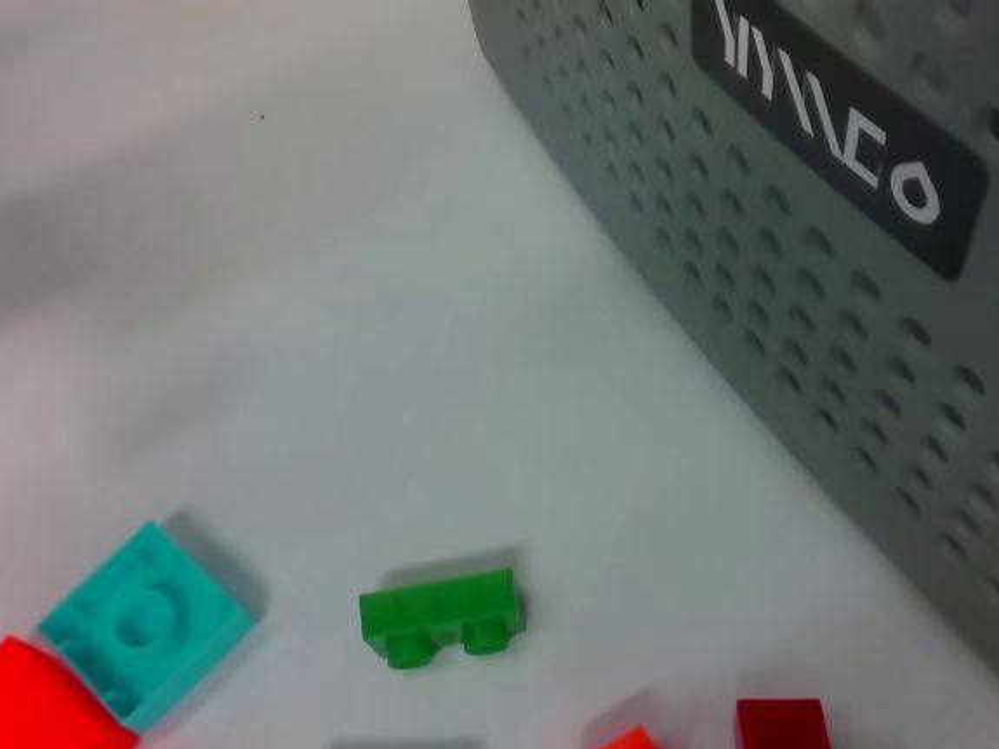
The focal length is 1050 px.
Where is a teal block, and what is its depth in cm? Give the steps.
Location: (150, 624)
Endpoints: (94, 574), (197, 680)
Size in pixels = sqrt((197 - 94)^2 + (680 - 574)^2) = 148 px
Real size ≈ 3.2 cm
Distance from the camera = focal length * real size / size in pixels = 1050 * 3.2 / 148 = 22.7 cm
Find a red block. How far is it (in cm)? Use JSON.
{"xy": [52, 739], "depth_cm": 20.7}
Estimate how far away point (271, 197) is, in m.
0.284
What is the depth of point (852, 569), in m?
0.219
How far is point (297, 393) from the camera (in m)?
0.254
